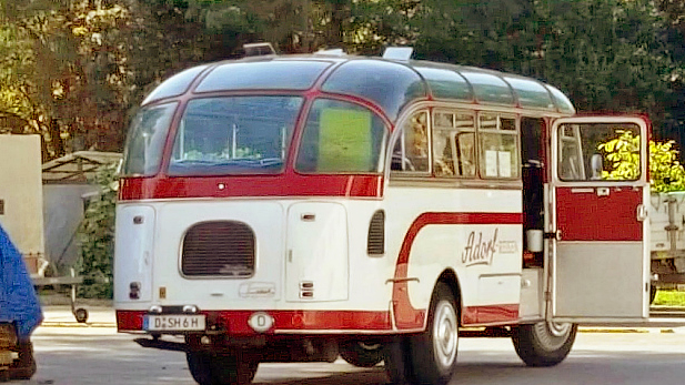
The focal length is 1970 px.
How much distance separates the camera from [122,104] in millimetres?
49642

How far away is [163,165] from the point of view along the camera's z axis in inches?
671

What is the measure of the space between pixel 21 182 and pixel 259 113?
43.9 ft

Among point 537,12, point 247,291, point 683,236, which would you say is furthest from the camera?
point 537,12

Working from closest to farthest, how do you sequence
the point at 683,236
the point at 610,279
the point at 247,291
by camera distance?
1. the point at 247,291
2. the point at 610,279
3. the point at 683,236

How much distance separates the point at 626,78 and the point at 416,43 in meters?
6.35

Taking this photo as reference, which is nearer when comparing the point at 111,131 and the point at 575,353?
the point at 575,353

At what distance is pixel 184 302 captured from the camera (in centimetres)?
1667

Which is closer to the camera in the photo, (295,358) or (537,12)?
(295,358)

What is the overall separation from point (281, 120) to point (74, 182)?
23440 mm

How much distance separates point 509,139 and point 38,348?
7921mm

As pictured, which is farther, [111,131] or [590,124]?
[111,131]

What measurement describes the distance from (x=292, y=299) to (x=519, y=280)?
3.62 metres

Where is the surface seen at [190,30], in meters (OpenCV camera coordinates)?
(-3.70, -3.94, 47.97)

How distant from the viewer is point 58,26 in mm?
50833

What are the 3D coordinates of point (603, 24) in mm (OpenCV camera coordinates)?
(6610, -4249, 49719)

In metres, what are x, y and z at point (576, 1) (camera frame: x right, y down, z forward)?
(5.90, -4.81, 49.45)

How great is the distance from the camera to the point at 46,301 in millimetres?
36362

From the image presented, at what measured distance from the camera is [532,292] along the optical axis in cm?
1977

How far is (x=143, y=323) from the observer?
661 inches

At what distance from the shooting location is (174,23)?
4820 centimetres

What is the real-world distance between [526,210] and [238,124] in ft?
13.7

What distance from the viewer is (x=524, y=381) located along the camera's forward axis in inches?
732
